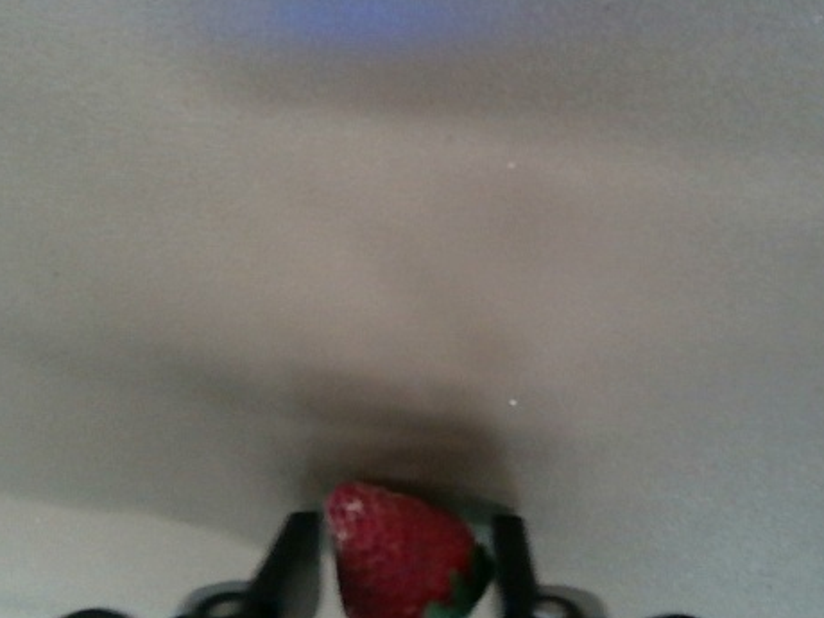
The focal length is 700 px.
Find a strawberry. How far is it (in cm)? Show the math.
Position in the image: (416, 572)
Edge pixels: (346, 615), (440, 509)
Size in the image = √((440 − 346)² + (615 − 509)²) = 142 px
Real size ≈ 2.8 cm
Depth = focal length × real size ÷ size in the image = 700 × 2.8 ÷ 142 = 13.8 cm
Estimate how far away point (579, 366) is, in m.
0.129
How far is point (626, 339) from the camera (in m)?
0.125
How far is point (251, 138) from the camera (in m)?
0.108
